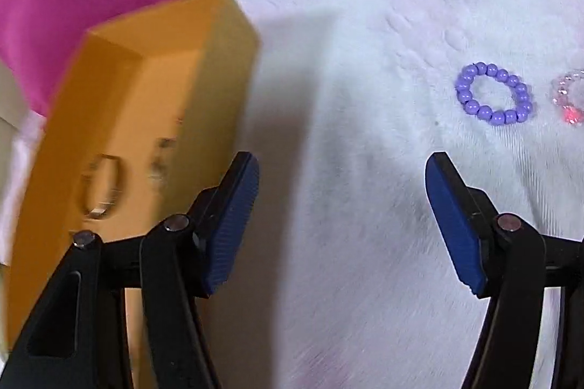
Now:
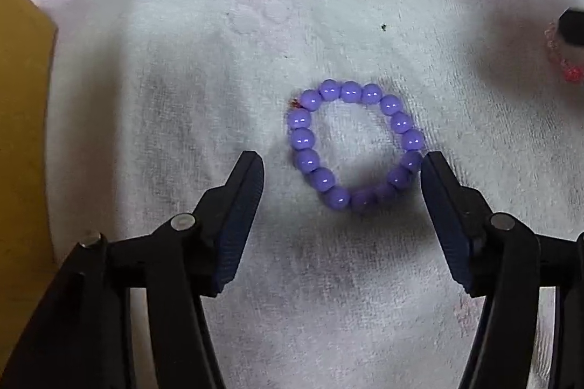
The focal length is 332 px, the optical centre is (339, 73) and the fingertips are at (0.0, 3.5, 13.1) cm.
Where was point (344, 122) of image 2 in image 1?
[469, 142]
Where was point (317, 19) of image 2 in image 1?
[462, 68]
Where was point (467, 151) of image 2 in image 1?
[550, 177]
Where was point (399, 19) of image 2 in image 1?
[521, 75]
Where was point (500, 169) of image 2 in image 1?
[570, 193]
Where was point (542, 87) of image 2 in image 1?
out of view
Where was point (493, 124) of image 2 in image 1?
[574, 159]
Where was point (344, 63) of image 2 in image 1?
[476, 101]
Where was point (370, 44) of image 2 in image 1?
[497, 90]
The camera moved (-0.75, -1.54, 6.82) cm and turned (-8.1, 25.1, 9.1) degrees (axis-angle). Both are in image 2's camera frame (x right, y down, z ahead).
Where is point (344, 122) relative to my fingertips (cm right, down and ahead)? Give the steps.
Same point in image 1: (469, 142)
Lens distortion: too large to triangulate
Depth by eye ≈ 14.2 cm
Right of the camera = (x - centre x) · depth / focal length = (344 - 339) · 14.2 / 332 = 0.2 cm
Down from the camera = (y - centre y) · depth / focal length = (122 - 73) · 14.2 / 332 = 2.1 cm
Offset = (right, down, depth) - fingertips = (0.2, 2.1, 14.2) - (0.0, 3.5, 13.1) = (0.2, -1.4, 1.1) cm
Would closing now pinch that exact spot? maybe
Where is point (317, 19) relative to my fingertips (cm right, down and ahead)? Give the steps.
Same point in image 1: (462, 68)
Lens distortion: too large to triangulate
Depth by eye ≈ 17.1 cm
Right of the camera = (x - centre x) · depth / focal length = (317 - 339) · 17.1 / 332 = -1.1 cm
Down from the camera = (y - centre y) · depth / focal length = (19 - 73) · 17.1 / 332 = -2.8 cm
Offset = (right, down, depth) - fingertips = (-1.1, -2.8, 17.1) - (0.0, 3.5, 13.1) = (-1.1, -6.3, 4.0) cm
Would closing now pinch that exact spot? no
